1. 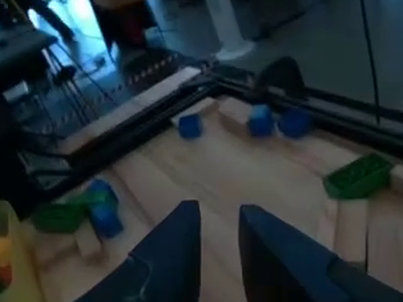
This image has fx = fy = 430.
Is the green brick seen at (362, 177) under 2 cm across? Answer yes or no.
no
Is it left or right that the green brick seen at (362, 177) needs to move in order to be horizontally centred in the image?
left
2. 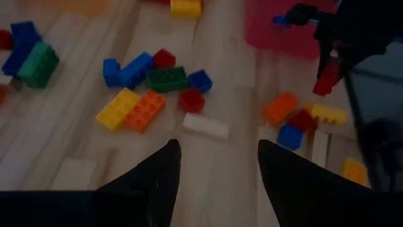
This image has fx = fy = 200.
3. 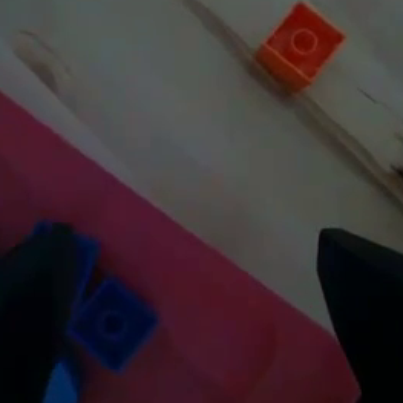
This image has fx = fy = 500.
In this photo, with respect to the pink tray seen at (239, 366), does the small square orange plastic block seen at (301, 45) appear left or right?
right
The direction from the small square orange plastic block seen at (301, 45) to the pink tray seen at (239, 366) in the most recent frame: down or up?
down
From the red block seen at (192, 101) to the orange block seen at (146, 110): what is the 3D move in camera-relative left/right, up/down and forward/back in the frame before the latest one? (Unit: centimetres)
6.8 to the left, then 1.4 down, then 1.7 back
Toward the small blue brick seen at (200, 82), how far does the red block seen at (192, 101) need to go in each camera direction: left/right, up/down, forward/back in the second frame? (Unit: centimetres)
1.3 to the right, then 3.3 up, then 2.2 forward
